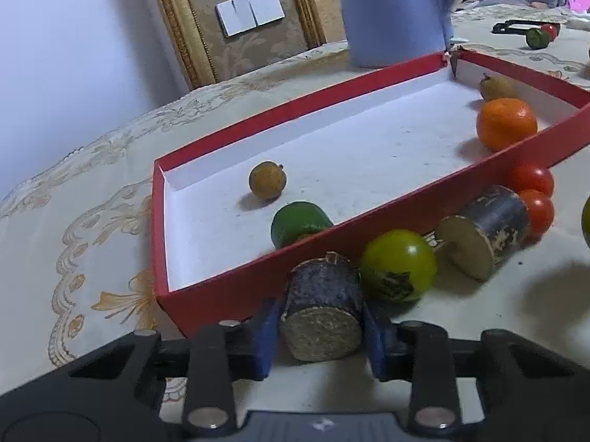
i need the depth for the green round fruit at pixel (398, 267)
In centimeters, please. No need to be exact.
Maybe 16cm.
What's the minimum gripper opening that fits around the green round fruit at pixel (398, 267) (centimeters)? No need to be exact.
I'd estimate 3cm.
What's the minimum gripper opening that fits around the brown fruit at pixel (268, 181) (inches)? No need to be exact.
It's about 1in across.
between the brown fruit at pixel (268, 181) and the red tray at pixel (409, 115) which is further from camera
The red tray is further.
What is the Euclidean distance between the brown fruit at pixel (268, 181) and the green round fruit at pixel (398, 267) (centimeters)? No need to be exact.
The distance is about 13cm.
